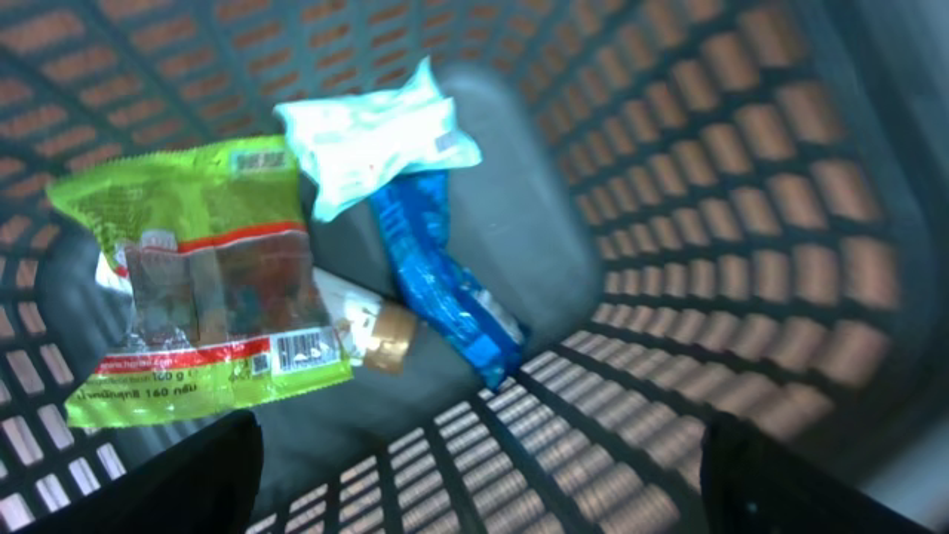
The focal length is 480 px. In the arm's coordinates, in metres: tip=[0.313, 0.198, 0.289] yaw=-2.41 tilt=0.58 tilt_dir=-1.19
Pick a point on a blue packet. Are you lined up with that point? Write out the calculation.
Blue packet: at (442, 291)
Where the gripper would land: (398, 346)
Offset right in the image ≈ 0.028 m
Offset up in the image ≈ 0.036 m
Image right, in the arm's axes = (cos(yaw), sin(yaw)) = (cos(-2.41), sin(-2.41)) = (-0.744, -0.668)
Image up, in the arm's axes = (-sin(yaw), cos(yaw)) = (0.668, -0.744)
Move = offset right × image right + offset up × image up = 0.028 × (-0.744, -0.668) + 0.036 × (0.668, -0.744) = (0.003, -0.045) m
Goal = tip + move = (0.313, 0.198) + (0.003, -0.045) = (0.316, 0.153) m
Distance to move = √(0.003² + (-0.045)²) = 0.045 m
Lined up (within 0.02 m)? 0.045 ≥ 0.02, so no
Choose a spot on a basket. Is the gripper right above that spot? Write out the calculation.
Basket: at (700, 200)
Where the gripper would land: (398, 346)
Offset right in the image ≈ 0.156 m
Offset up in the image ≈ 0.084 m
Image right, in the arm's axes = (cos(yaw), sin(yaw)) = (cos(-2.41), sin(-2.41)) = (-0.744, -0.668)
Image up, in the arm's axes = (-sin(yaw), cos(yaw)) = (0.668, -0.744)
Move = offset right × image right + offset up × image up = 0.156 × (-0.744, -0.668) + 0.084 × (0.668, -0.744) = (-0.060, -0.167) m
Goal = tip + move = (0.313, 0.198) + (-0.060, -0.167) = (0.253, 0.031) m
Distance to move = √((-0.060)² + (-0.167)²) = 0.177 m
Lined up (within 0.02 m)? 0.177 ≥ 0.02, so no
